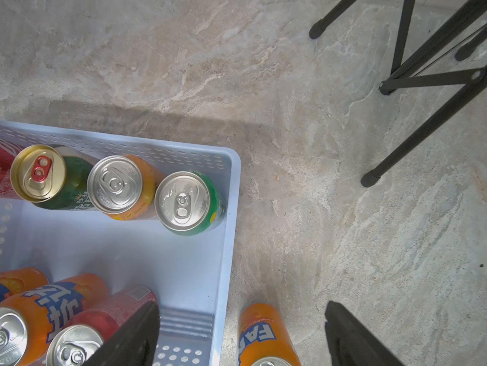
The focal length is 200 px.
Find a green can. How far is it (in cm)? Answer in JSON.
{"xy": [190, 209], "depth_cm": 20.1}
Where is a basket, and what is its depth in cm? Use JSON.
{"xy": [68, 243], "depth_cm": 31.0}
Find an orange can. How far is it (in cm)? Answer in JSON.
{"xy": [265, 347], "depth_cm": 20.5}
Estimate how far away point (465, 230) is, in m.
0.310
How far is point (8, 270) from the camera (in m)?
0.303
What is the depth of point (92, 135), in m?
0.244
